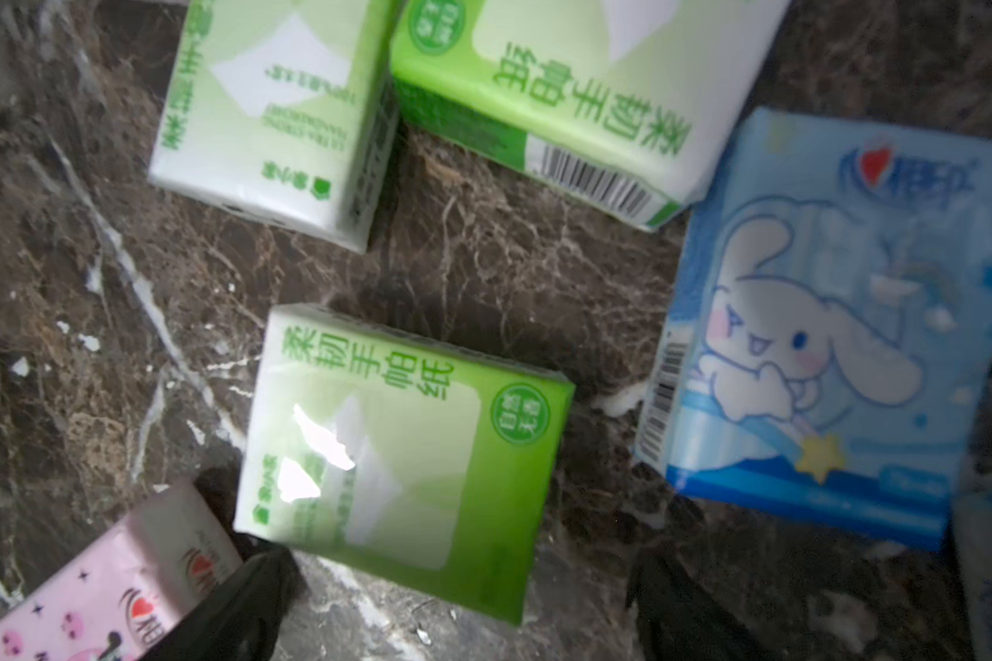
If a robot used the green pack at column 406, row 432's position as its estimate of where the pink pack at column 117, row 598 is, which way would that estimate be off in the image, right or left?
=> Right.
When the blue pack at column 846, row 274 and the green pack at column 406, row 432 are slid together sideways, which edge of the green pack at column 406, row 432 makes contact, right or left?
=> Right.
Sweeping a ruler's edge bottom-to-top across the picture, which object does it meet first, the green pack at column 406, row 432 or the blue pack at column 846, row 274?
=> The green pack.
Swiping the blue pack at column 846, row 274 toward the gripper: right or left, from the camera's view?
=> Left.
